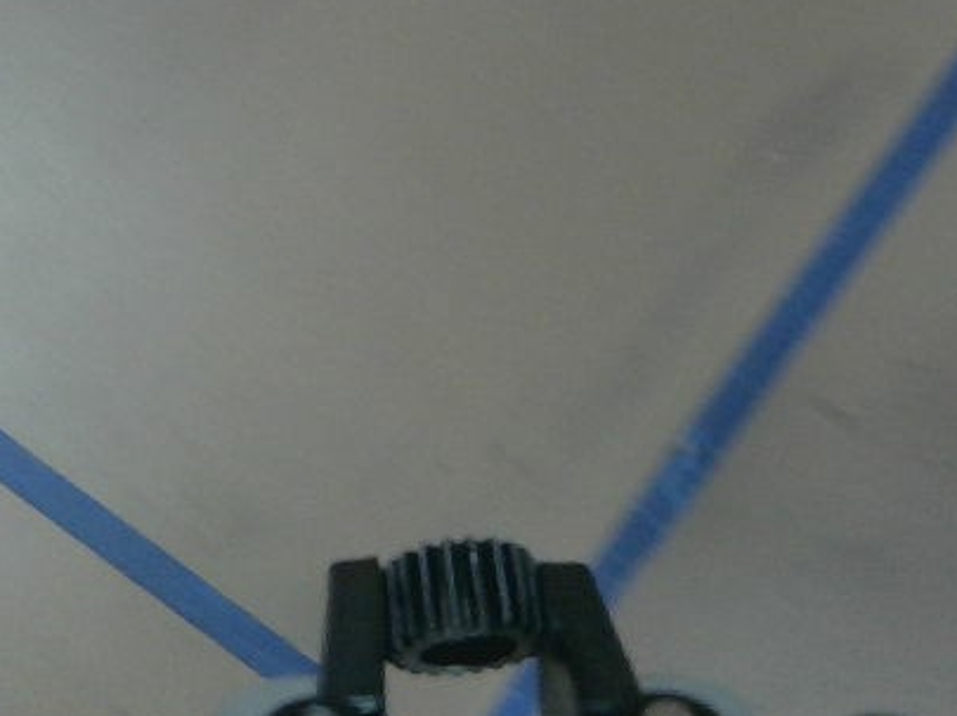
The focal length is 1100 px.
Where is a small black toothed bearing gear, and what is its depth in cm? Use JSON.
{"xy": [464, 613], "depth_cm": 14.0}
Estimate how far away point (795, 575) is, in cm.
24.4
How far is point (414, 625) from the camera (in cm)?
13.9
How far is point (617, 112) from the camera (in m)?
0.243
